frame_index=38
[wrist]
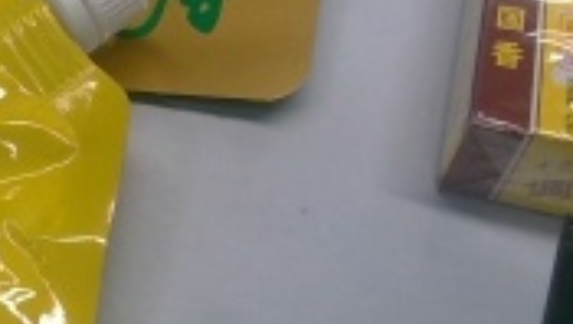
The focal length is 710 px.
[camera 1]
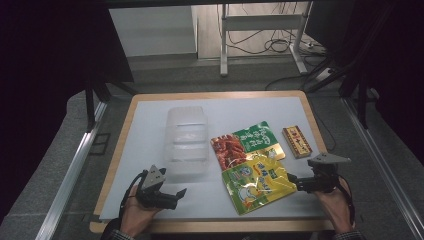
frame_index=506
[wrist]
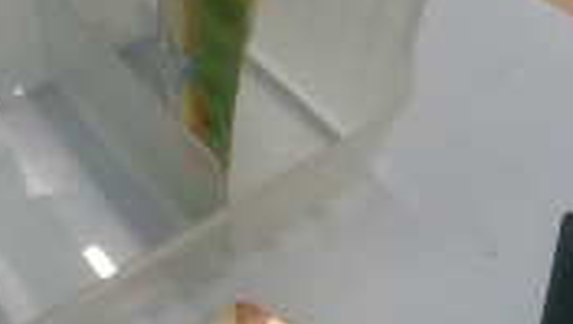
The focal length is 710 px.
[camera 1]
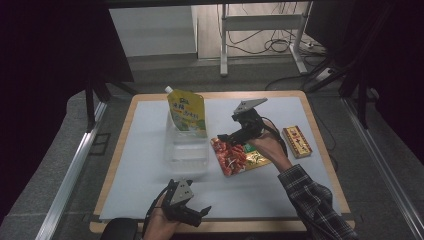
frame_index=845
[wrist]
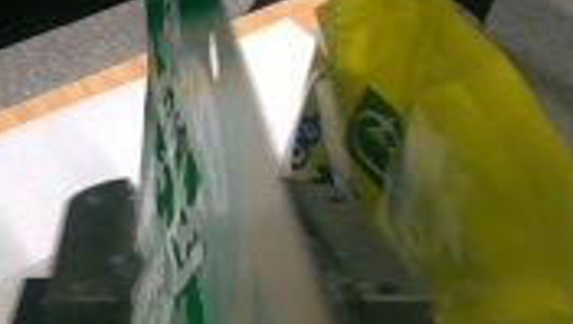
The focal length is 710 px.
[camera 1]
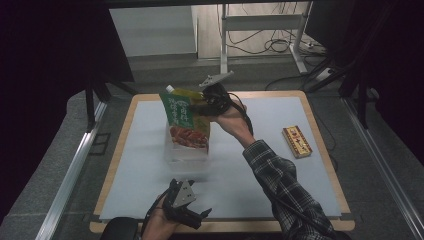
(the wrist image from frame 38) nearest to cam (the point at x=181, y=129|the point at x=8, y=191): The point at x=8, y=191
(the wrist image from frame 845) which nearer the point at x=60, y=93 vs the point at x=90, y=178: The point at x=90, y=178
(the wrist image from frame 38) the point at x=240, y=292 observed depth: 148 millimetres
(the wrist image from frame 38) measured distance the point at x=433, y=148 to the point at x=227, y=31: 57 millimetres
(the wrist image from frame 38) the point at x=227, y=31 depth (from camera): 181 millimetres
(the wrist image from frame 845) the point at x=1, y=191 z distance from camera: 382 millimetres
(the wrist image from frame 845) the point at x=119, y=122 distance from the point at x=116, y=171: 43 millimetres
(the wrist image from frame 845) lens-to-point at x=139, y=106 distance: 439 millimetres
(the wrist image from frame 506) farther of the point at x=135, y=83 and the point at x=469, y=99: The point at x=469, y=99
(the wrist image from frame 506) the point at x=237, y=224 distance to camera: 230 millimetres
